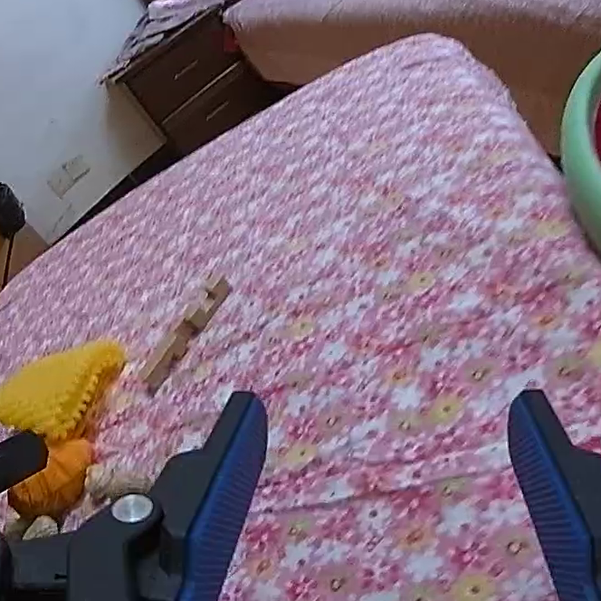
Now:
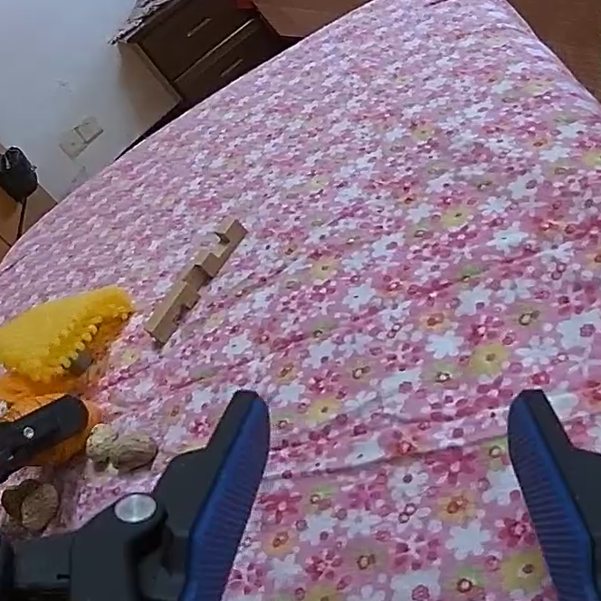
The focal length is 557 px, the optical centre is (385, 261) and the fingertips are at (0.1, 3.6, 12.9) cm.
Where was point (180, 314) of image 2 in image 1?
[171, 363]
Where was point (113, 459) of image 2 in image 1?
[110, 495]
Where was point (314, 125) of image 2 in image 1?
[295, 187]
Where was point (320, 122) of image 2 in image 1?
[301, 184]
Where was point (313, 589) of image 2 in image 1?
out of view
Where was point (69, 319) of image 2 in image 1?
[72, 374]
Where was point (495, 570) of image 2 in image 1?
[447, 591]
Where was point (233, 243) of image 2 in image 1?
[220, 299]
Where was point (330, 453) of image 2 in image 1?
[307, 491]
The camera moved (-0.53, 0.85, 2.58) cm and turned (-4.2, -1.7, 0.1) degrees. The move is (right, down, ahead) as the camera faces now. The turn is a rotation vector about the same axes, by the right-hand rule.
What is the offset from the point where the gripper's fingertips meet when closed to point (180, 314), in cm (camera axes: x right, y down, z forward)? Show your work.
In image 1: (171, 363)
Lens distortion: too large to triangulate
Depth: about 27.4 cm
Right of the camera: about -10.6 cm
Down from the camera: about 2.8 cm
From the fingertips = (right, down, depth) - fingertips = (-10.6, 2.8, 27.4) - (0.1, 3.6, 12.9) = (-10.7, -0.8, 14.5) cm
Between the fingers? no
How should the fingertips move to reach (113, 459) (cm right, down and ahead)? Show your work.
In image 1: (110, 495)
Lens distortion: too large to triangulate
Depth: about 21.5 cm
Right of the camera: about -12.1 cm
Down from the camera: about 8.8 cm
From the fingertips = (right, down, depth) - fingertips = (-12.1, 8.8, 21.5) - (0.1, 3.6, 12.9) = (-12.2, 5.2, 8.6) cm
Between the fingers? no
